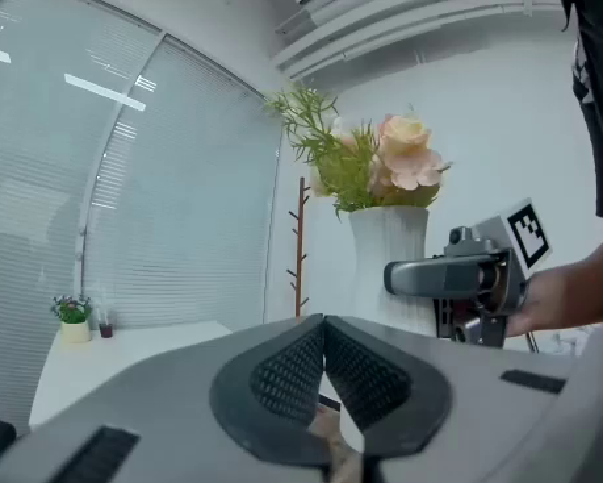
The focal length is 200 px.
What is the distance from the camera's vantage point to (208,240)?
45.22 inches

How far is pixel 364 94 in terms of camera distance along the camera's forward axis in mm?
1372

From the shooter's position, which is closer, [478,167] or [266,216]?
[478,167]

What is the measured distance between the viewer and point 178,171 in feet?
3.223

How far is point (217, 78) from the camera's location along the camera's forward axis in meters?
1.056

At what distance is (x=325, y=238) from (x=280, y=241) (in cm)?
34.1

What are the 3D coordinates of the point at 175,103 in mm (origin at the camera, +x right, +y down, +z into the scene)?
(-758, -773, 902)

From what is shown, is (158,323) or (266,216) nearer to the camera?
(158,323)

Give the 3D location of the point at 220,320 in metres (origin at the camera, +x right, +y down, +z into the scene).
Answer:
(-0.518, 0.504, 1.206)

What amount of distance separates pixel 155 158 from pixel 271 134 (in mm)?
886

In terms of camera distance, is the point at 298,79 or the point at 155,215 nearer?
the point at 155,215

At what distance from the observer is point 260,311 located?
144.7cm

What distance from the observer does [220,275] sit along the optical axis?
3.972 feet

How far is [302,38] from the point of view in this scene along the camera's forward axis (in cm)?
111.1

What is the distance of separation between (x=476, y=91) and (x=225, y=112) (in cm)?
176.0

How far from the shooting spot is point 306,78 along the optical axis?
5.463 ft

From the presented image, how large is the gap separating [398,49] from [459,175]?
1.345 meters

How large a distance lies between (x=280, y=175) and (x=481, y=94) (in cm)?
161.5

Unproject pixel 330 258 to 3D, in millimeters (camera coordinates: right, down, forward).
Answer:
(206, 125, 1415)

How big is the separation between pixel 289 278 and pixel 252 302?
33.1cm

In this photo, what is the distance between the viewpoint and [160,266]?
95.1cm
